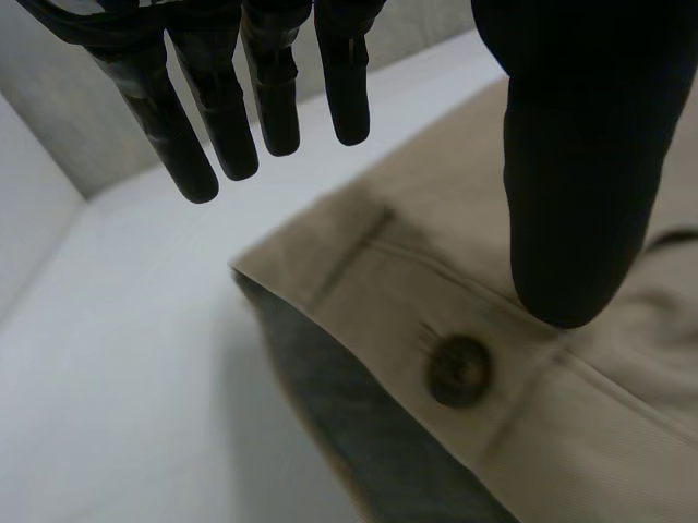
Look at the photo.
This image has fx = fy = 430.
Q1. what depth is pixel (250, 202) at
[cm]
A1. 43.0

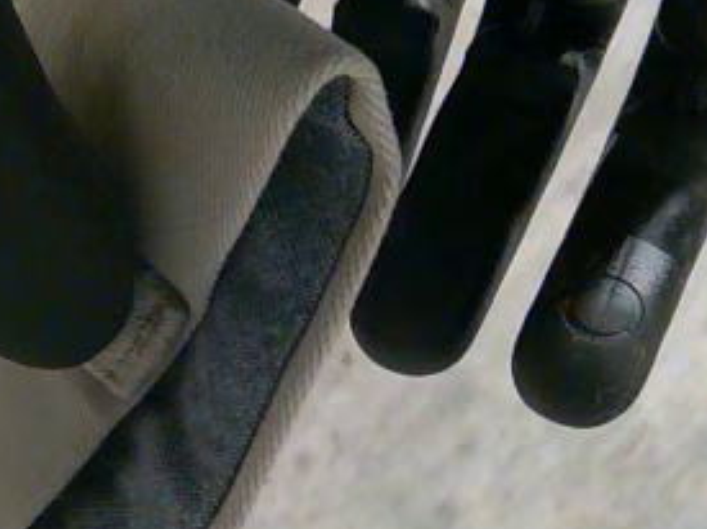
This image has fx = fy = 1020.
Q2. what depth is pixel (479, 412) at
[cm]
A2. 70.2

